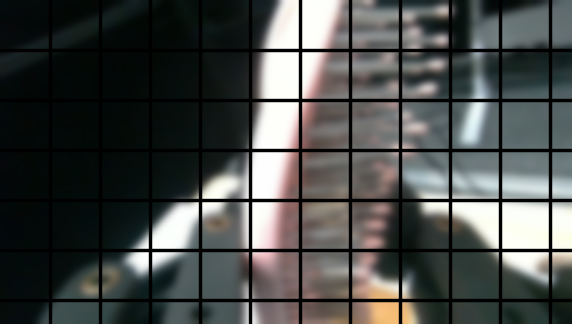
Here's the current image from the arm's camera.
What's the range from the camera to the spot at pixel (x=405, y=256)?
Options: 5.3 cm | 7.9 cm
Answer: 7.9 cm
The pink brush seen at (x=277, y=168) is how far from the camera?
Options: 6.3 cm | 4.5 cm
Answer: 6.3 cm
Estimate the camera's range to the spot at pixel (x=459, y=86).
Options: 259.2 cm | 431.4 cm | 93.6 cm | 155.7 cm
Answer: 155.7 cm
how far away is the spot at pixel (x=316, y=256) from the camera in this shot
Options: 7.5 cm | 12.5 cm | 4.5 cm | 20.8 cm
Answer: 7.5 cm
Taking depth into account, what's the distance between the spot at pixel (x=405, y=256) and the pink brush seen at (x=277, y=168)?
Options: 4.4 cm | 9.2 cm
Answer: 4.4 cm
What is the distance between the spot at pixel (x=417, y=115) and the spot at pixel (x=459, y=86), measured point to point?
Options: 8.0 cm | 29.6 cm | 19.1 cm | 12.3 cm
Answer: 29.6 cm
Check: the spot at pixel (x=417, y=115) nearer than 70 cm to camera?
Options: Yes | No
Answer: No
